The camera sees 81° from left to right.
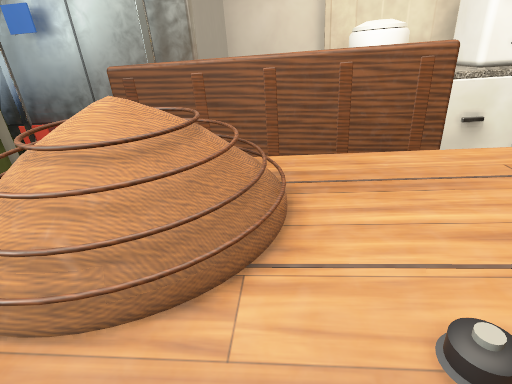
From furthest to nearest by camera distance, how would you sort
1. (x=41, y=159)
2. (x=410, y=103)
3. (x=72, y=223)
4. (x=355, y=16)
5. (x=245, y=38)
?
(x=245, y=38)
(x=355, y=16)
(x=410, y=103)
(x=41, y=159)
(x=72, y=223)

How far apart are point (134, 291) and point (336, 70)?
3.926ft

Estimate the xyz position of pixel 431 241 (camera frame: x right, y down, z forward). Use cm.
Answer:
(26.8, 7.6, 45.7)

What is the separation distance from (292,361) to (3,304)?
31.8cm

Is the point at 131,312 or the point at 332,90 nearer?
the point at 131,312

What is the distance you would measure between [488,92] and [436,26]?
30.00 inches

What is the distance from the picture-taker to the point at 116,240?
352mm

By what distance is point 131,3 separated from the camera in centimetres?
137.2

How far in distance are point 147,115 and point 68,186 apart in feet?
0.585

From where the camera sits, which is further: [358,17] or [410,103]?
[358,17]

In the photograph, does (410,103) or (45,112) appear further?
(45,112)

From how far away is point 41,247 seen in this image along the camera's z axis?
373 mm

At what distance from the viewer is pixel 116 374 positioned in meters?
0.299

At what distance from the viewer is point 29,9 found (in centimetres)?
142.3

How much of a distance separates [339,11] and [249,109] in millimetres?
1380

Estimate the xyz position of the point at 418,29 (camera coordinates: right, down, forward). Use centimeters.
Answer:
(117.4, -117.4, 216.1)

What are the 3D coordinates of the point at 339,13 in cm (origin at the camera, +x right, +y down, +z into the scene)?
(60.4, -129.2, 216.4)

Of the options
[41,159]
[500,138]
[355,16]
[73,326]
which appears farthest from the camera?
[355,16]

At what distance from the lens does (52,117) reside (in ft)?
5.399

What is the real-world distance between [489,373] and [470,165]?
1.972 ft

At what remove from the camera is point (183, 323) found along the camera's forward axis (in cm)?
35.0

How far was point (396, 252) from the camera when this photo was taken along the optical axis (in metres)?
0.440

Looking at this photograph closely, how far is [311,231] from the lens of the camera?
506 mm
